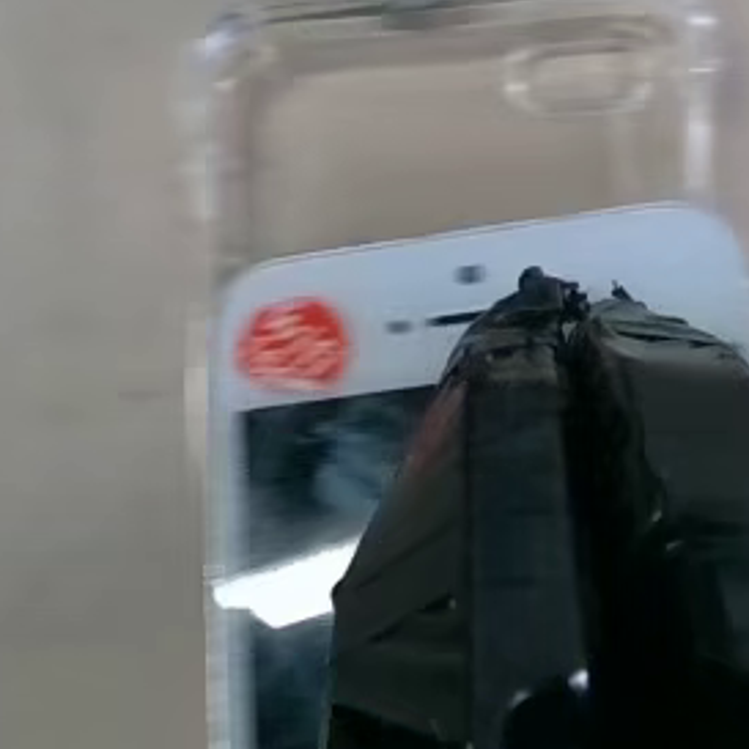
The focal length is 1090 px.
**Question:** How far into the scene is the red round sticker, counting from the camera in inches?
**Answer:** The camera is separated from the red round sticker by 4.2 in.

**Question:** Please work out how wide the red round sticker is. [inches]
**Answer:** To grasp the red round sticker, the gripper must open about 0.4 in.

